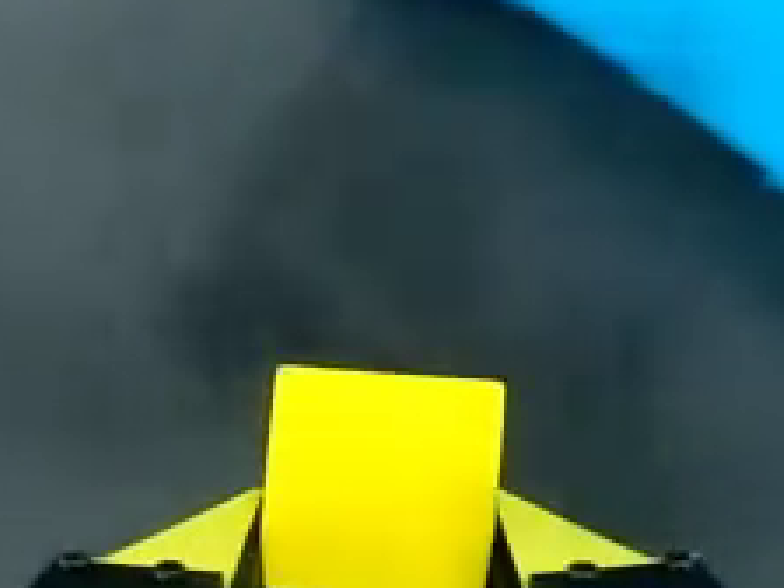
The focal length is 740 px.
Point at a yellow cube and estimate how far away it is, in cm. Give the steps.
Position in the image: (383, 460)
Edges: (268, 479), (495, 496)
Span in the image = √((495 − 268)² + (496 − 479)²) = 228 px
Physical span ≈ 3.4 cm
Distance from the camera = focal length × physical span ÷ span in the image = 740 × 3.4 ÷ 228 = 11.0 cm
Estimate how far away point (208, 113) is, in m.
0.167
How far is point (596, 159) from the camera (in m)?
0.152
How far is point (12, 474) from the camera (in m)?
0.143
